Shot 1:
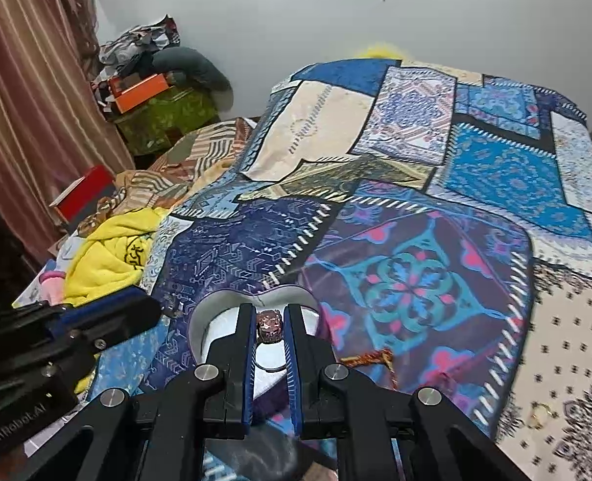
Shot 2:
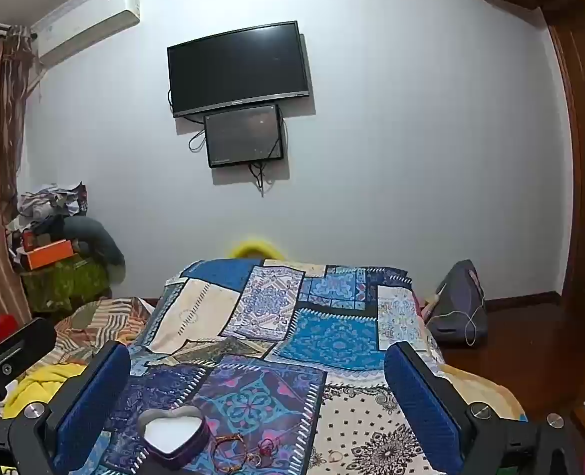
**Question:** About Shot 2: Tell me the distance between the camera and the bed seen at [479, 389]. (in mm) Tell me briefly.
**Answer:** About 395mm from the camera.

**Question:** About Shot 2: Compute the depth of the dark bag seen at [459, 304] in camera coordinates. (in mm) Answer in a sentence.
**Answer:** The depth is 1382mm.

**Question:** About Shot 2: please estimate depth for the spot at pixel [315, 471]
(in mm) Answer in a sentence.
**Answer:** Its depth is about 308mm.

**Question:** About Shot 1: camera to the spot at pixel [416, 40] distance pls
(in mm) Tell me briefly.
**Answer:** About 1027mm from the camera.

